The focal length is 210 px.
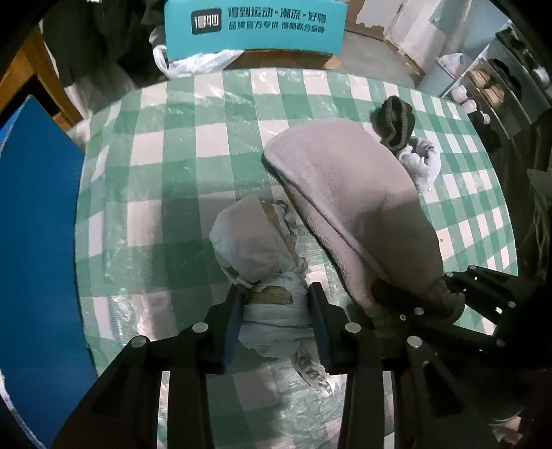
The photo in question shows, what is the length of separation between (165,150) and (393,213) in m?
0.19

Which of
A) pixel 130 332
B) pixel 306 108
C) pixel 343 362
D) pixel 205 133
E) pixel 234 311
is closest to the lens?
pixel 343 362

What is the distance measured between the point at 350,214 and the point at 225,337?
11.8cm

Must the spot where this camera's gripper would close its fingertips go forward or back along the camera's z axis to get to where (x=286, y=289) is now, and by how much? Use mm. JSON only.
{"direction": "back", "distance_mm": 21}

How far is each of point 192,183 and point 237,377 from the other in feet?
0.50

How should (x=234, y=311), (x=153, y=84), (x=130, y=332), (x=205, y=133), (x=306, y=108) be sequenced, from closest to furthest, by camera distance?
(x=234, y=311) < (x=130, y=332) < (x=205, y=133) < (x=306, y=108) < (x=153, y=84)

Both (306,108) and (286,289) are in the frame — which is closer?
(286,289)

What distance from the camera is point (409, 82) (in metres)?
0.85

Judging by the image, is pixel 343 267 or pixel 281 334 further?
pixel 343 267

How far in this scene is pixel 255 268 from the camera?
106 mm

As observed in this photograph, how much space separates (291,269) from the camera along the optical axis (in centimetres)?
11.8

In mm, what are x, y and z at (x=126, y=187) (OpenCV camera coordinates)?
(-119, -36, 137)

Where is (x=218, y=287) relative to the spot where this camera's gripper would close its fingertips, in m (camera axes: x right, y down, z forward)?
(-0.040, 0.004, 0.013)

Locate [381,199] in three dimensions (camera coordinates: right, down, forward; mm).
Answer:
(78, -24, 139)

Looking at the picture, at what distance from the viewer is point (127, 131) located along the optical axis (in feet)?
0.48

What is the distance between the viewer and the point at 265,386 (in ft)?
0.42

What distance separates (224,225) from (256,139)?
0.351ft

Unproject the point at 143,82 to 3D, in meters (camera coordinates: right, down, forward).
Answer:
(-0.440, -0.503, 0.466)

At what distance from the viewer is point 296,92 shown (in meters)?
0.19

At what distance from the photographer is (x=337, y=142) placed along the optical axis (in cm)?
15.0

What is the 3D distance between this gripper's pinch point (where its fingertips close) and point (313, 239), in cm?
5.7

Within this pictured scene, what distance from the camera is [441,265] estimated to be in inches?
4.85

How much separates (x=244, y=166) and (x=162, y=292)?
0.385ft

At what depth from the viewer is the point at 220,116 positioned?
6.76 inches

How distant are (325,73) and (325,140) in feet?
0.40

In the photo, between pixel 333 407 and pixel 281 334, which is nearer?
pixel 281 334

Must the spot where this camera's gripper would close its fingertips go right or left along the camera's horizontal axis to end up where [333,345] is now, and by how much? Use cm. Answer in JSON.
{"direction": "right", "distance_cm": 2.2}
